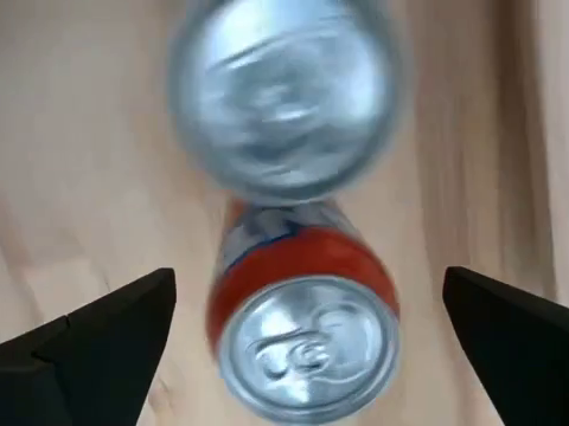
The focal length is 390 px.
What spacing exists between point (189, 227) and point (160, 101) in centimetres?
7.0

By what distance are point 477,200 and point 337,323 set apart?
151 mm

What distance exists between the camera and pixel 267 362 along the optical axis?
11.9 cm

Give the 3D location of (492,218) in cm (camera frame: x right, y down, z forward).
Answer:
(12.3, 0.3, 23.0)

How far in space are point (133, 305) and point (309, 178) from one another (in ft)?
0.173

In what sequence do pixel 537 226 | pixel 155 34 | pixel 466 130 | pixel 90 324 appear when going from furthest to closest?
pixel 537 226 → pixel 466 130 → pixel 155 34 → pixel 90 324

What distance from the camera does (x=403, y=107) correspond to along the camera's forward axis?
0.205m

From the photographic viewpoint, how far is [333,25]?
0.092 metres

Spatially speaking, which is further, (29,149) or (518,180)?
(518,180)

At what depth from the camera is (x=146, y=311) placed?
88 millimetres

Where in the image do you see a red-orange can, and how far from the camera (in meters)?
[305, 320], 0.116 meters

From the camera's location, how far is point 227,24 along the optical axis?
0.090 m

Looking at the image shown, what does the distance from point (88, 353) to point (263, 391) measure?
6.9cm

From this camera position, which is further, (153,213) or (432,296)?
(432,296)

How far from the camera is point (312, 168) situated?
0.332 ft

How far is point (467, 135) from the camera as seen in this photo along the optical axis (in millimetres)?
212

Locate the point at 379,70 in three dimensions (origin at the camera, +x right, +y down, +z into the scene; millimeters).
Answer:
(24, -36, 96)

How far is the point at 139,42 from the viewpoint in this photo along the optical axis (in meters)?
0.187
